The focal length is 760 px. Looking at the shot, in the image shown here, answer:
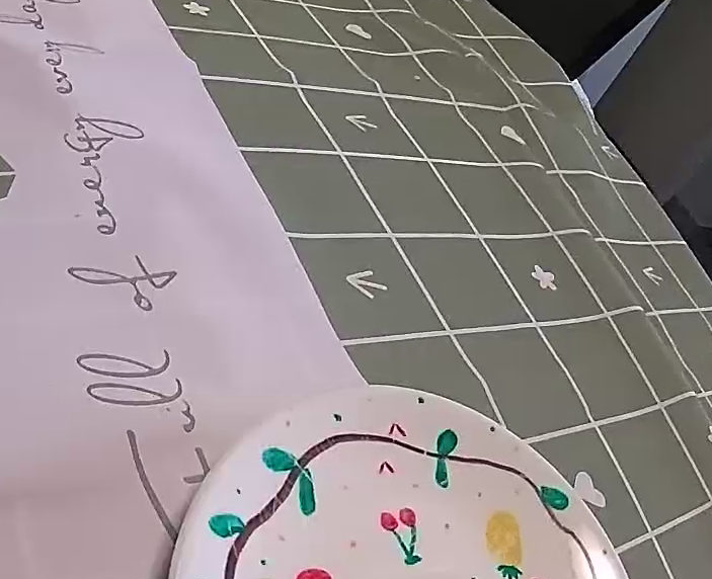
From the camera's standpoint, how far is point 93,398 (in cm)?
19.1

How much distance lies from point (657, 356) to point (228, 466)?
23.5cm

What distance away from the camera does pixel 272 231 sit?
0.27 meters

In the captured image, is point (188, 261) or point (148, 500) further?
point (188, 261)

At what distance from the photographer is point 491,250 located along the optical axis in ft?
1.08

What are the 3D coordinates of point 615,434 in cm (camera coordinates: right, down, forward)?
(10.5, 5.4, 28.7)

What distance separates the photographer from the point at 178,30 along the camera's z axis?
0.34m

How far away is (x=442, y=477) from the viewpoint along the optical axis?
0.21 m

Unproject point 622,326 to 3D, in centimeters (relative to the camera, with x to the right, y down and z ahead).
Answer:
(12.5, 1.3, 34.0)

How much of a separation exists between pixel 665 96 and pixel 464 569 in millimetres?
2604

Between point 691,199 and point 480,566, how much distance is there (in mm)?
2551

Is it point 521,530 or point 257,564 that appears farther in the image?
point 521,530

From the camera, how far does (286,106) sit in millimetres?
334

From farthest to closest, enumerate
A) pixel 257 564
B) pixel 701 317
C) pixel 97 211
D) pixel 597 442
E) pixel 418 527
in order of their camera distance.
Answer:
1. pixel 701 317
2. pixel 597 442
3. pixel 97 211
4. pixel 418 527
5. pixel 257 564

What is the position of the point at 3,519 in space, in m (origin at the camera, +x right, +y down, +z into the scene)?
(-0.082, 0.053, 0.157)

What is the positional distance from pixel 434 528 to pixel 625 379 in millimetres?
152

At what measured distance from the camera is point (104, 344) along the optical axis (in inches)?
8.03

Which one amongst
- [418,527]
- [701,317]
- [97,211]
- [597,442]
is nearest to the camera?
[418,527]

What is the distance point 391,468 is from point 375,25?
0.32 meters

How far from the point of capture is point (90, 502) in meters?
0.17

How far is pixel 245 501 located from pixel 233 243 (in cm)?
10.5

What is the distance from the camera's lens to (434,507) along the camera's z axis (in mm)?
204

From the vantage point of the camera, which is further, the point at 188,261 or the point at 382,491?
the point at 188,261
